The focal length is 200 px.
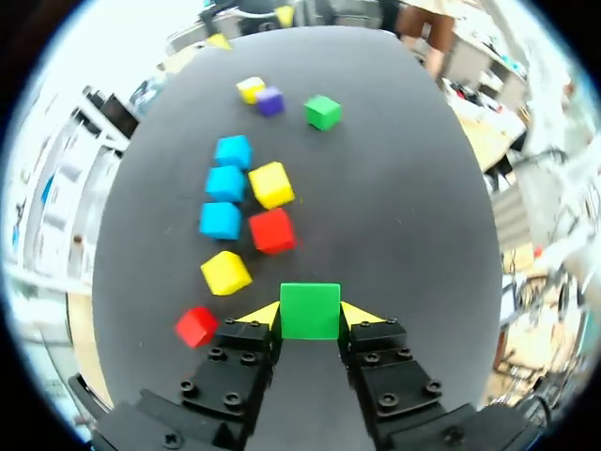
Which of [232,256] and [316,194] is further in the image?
[316,194]

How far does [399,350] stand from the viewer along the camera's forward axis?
2.48 inches

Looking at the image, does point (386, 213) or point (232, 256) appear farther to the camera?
point (386, 213)

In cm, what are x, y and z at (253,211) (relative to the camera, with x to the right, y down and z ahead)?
(-6.1, -1.9, 20.8)

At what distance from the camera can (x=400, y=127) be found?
0.754ft

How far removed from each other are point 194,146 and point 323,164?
19.9 centimetres

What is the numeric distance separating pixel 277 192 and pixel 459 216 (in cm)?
21.4

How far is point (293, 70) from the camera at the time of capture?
0.931 feet

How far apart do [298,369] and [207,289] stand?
12.7 cm

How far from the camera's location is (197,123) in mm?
260

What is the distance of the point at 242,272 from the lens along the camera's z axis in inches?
6.92

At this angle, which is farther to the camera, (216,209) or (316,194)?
(316,194)

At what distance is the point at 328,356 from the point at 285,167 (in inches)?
8.17

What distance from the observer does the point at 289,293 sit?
98 millimetres

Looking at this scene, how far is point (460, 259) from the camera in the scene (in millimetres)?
177

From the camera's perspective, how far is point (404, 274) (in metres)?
0.179

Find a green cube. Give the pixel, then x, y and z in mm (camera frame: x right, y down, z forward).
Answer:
(309, 309), at (0, 40, 95)

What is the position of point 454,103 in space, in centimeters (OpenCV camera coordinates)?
(119.5, -103.5, 103.8)
